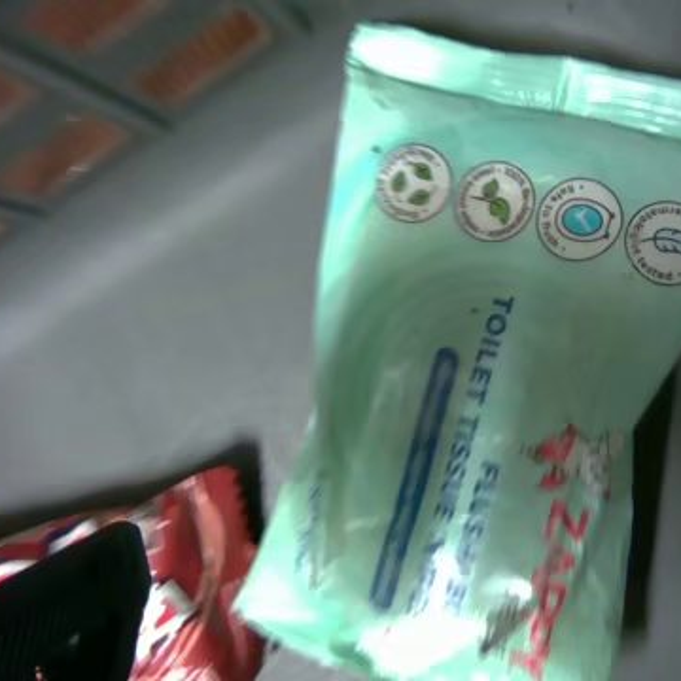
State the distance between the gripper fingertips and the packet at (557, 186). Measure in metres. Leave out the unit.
0.066
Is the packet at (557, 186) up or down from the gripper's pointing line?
up
